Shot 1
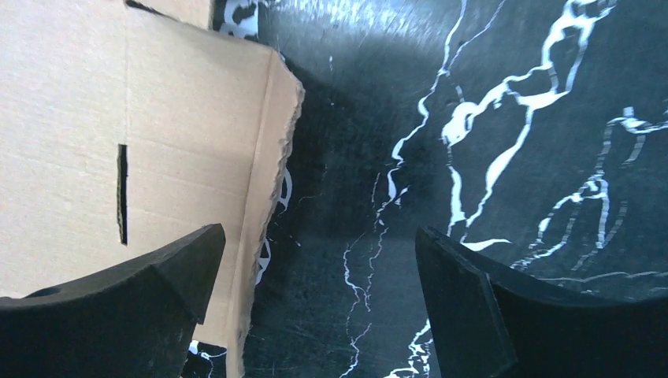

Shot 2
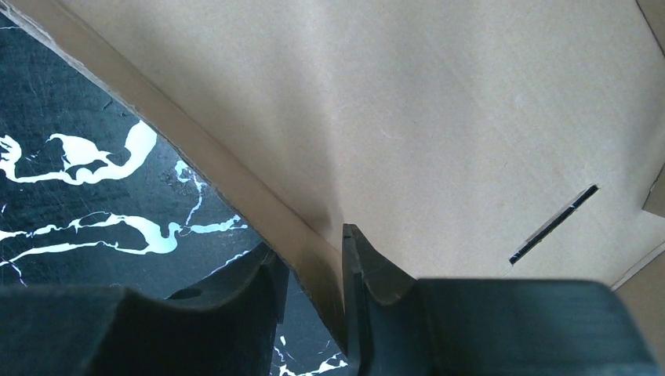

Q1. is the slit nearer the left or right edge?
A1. right

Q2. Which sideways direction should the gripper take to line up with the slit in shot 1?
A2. left

